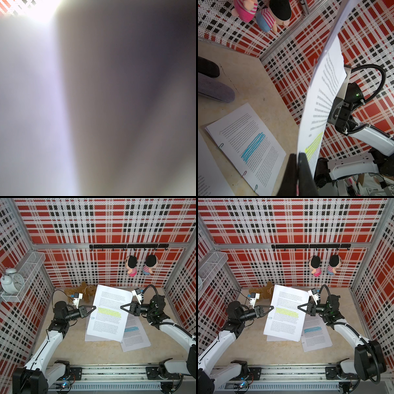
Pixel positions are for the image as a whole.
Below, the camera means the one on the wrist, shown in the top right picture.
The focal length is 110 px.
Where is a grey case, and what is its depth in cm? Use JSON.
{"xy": [206, 86], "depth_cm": 34.9}
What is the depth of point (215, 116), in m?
0.36
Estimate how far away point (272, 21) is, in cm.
52.2
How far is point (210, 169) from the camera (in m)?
0.28
